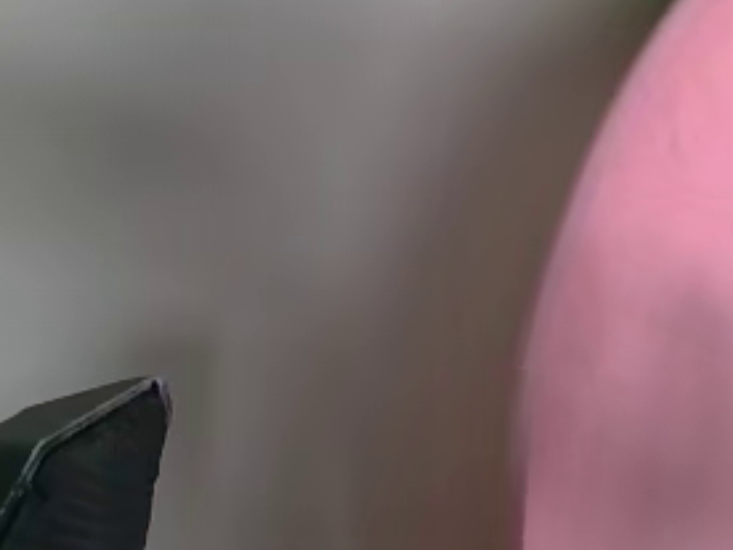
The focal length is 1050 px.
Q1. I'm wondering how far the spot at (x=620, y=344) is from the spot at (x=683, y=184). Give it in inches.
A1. Just about 0.9in.

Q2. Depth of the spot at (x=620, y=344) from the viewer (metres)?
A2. Depth: 0.129m.

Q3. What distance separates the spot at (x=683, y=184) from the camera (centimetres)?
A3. I'd estimate 13.4cm.

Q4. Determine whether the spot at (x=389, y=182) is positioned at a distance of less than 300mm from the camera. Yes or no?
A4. yes

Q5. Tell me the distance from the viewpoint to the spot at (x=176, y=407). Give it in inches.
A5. I'd say 5.1in.

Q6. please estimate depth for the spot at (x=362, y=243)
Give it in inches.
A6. That's 5.6in.

